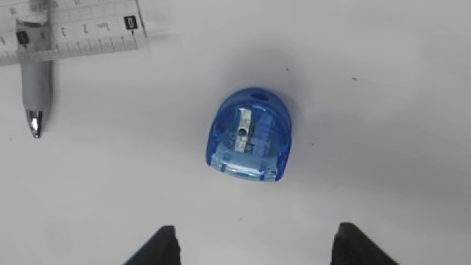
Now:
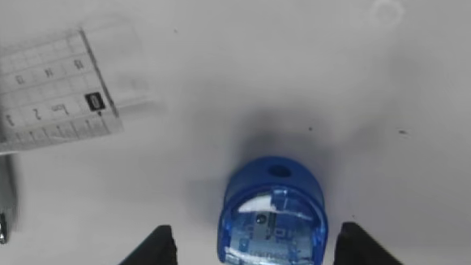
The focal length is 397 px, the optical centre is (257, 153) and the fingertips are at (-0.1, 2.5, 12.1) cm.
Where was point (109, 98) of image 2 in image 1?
[141, 21]
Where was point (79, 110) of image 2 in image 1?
[118, 28]
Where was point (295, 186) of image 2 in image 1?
[271, 107]
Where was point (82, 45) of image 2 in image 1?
out of view
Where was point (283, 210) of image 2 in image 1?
[260, 126]
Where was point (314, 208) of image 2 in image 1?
[284, 127]
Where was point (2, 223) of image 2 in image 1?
[38, 120]
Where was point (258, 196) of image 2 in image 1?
[242, 112]
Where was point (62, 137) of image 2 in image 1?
[101, 49]
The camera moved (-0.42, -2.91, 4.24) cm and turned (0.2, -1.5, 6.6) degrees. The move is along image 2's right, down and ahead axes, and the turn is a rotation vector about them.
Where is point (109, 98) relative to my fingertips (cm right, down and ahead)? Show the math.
Match in image 1: (141, 21)
Lens distortion: small
Without the rotation = (141, 21) rotated by (-0.2, 1.5, -6.6) degrees = (138, 37)
Shift in y = 37 - 98 = -61 px
Pixels from centre = 37 - 153 = -116 px
Depth = (focal length × move down - pixels from centre × move ahead) / shift = (397 × (-2.91) - (-116) × 4.24) / (-61) = (-1155.27 - (-491.84)) / (-61) = -663.43 / (-61) = 10.9 cm
Right of the camera = (x - centre x) × depth / focal length = (109 - 257) × 10.9 / 397 = -4.1 cm
Down from the camera = (y - centre y) × depth / focal length = (98 - 153) × 10.9 / 397 = -1.5 cm
Offset = (right, down, depth) - fingertips = (-4.1, -1.5, 10.9) - (-0.1, 2.5, 12.1) = (-4.0, -4.0, -1.2) cm
Would closing now pinch that exact spot? no
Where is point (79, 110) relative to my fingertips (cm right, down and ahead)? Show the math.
Match in image 1: (118, 28)
Lens distortion: small
Without the rotation = (118, 28) rotated by (-0.2, 1.5, -6.6) degrees = (117, 47)
Shift in y = 47 - 110 = -63 px
Pixels from centre = 47 - 153 = -106 px
Depth = (focal length × move down - pixels from centre × move ahead) / shift = (397 × (-2.91) - (-106) × 4.24) / (-63) = (-1155.27 - (-449.44)) / (-63) = -705.83 / (-63) = 11.2 cm
Right of the camera = (x - centre x) × depth / focal length = (79 - 257) × 11.2 / 397 = -5.0 cm
Down from the camera = (y - centre y) × depth / focal length = (110 - 153) × 11.2 / 397 = -1.2 cm
Offset = (right, down, depth) - fingertips = (-5.0, -1.2, 11.2) - (-0.1, 2.5, 12.1) = (-4.9, -3.7, -0.9) cm
Would closing now pinch that exact spot? no
